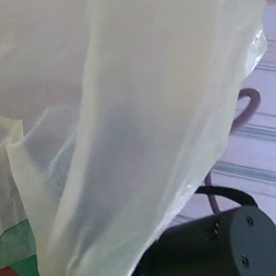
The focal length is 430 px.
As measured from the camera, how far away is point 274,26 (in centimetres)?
73.0

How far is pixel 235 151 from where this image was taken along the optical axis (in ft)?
2.573

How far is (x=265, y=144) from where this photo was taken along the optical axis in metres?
0.772

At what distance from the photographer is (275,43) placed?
0.736 metres

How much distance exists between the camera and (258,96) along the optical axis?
0.756 m

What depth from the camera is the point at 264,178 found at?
784 mm

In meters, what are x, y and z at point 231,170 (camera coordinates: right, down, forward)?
(0.162, 0.057, 0.793)

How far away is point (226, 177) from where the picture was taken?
0.797 meters

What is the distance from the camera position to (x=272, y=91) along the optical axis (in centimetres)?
75.2

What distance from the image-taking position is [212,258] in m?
0.257
